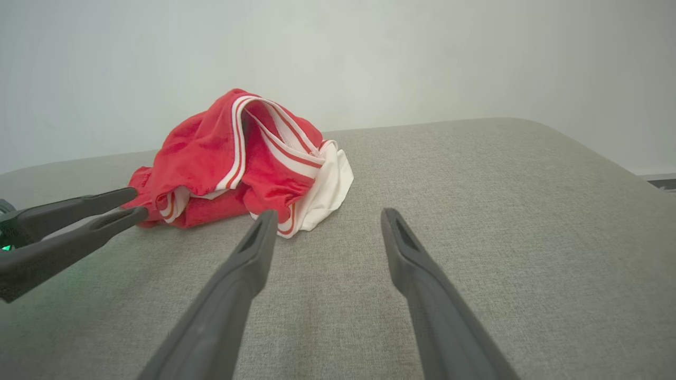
In this image, the depth of the garment near (237, 159) is roughly 8.7 in.
In this image, the depth of pixel (372, 98) is roughly 23.9 in.
In this image, the depth of pixel (310, 165) is roughly 8.1 in.
In this image, the depth of pixel (568, 19) is roughly 19.9 in.
In this image, the depth of pixel (515, 162) is roughly 11.6 in.
